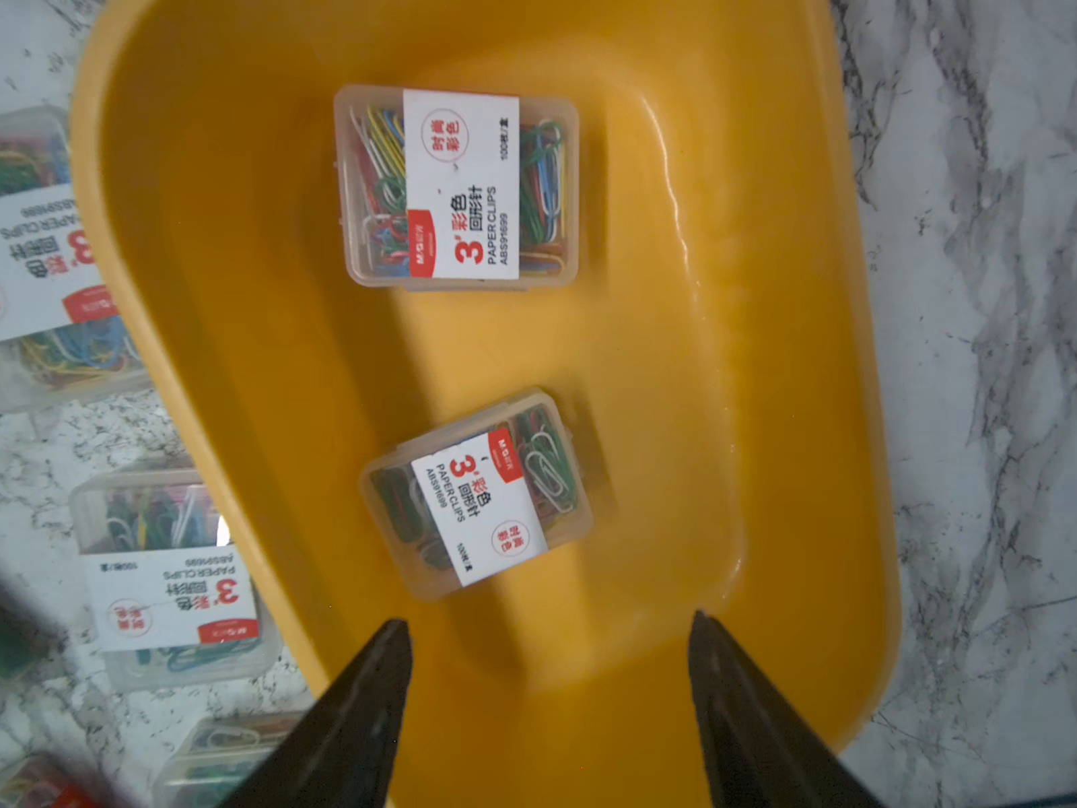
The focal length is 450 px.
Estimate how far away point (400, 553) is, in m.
0.15
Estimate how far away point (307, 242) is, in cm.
14.7
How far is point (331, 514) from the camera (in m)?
0.14
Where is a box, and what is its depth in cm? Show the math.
Position in the image: (445, 559)
Opposite edges: (383, 536), (574, 455)
Apparent size = √((574 − 383)² + (536 − 455)²) = 207 px
Real size ≈ 6.9 cm
Distance = focal length × real size ÷ apparent size = 450 × 6.9 ÷ 207 = 15.0 cm
